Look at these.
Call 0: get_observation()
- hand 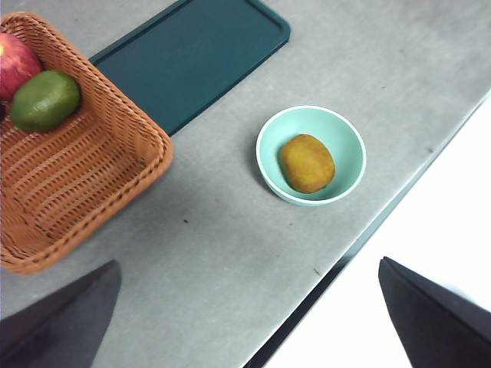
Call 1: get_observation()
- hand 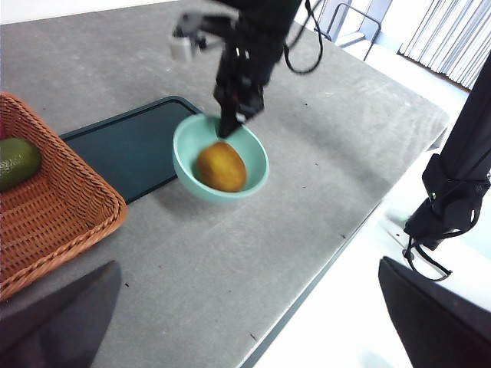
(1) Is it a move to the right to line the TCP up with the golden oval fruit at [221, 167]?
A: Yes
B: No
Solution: B: No
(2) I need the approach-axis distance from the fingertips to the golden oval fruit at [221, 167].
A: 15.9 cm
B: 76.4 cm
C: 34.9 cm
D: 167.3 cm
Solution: C: 34.9 cm
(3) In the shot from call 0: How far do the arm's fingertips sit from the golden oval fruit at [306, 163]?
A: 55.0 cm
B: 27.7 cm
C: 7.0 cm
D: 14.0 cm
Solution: B: 27.7 cm
